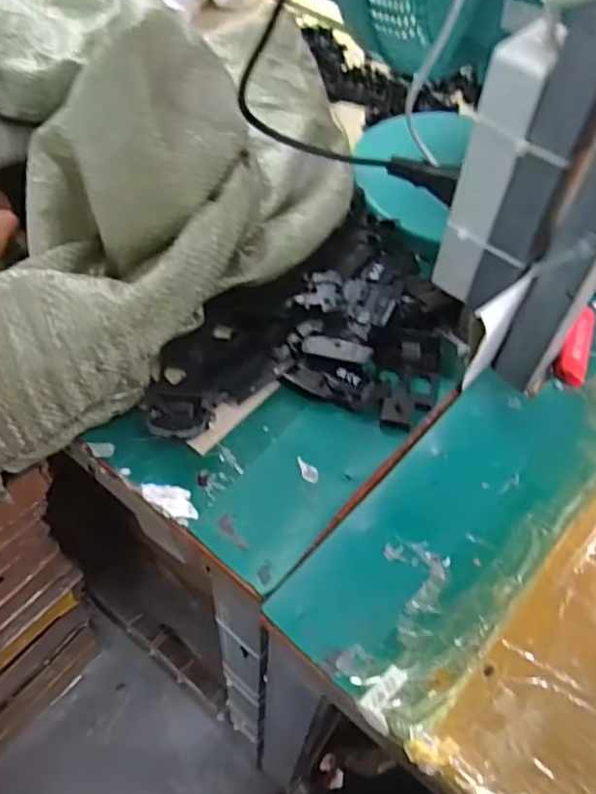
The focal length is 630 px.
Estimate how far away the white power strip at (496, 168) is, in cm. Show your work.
Edge pixels: (542, 16), (466, 302)
Actual size ~ 18.0 cm
Size in pixels = sqrt((542 - 466)**2 + (302 - 16)**2) = 296 px
Depth = focal length * actual size / size in pixels = 630 * 18.0 / 296 = 38.3 cm
